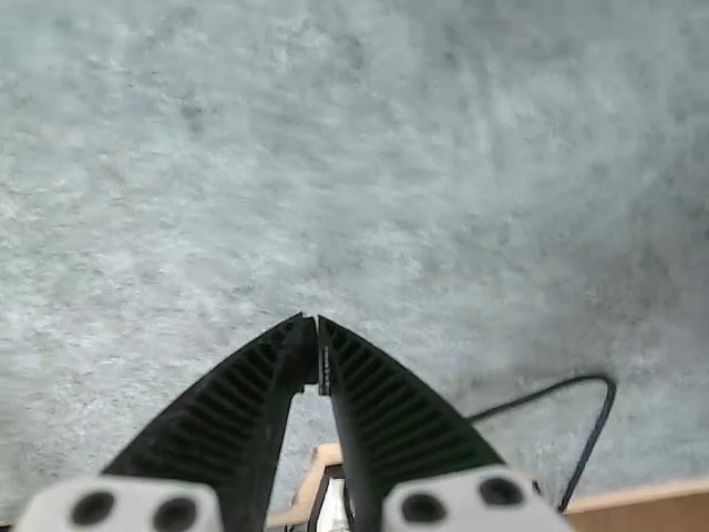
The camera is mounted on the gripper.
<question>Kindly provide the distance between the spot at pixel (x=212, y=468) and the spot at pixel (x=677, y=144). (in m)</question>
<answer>about 0.174 meters</answer>
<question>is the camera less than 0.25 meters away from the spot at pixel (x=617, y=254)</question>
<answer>yes</answer>
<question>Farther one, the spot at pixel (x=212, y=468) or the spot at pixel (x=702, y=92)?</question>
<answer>the spot at pixel (x=702, y=92)</answer>
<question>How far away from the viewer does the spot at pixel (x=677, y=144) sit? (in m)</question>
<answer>about 0.169 meters</answer>
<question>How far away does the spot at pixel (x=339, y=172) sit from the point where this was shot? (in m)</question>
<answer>about 0.180 meters</answer>
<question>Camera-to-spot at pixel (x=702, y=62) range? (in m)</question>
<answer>about 0.154 meters</answer>
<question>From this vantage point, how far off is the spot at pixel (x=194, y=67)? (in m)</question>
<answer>about 0.164 meters</answer>
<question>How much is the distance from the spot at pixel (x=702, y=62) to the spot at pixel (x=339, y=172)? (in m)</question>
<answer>about 0.119 meters</answer>
